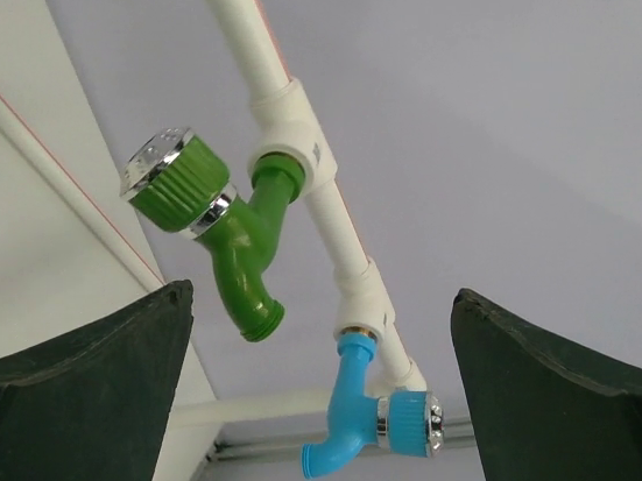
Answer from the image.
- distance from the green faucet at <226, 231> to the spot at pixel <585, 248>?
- 532 mm.
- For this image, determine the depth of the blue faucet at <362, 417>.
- 275 mm.
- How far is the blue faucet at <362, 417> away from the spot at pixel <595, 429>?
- 223 mm.
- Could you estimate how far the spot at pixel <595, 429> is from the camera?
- 67 mm.
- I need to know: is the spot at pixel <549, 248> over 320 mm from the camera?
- Yes.
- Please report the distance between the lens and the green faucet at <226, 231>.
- 187 mm.
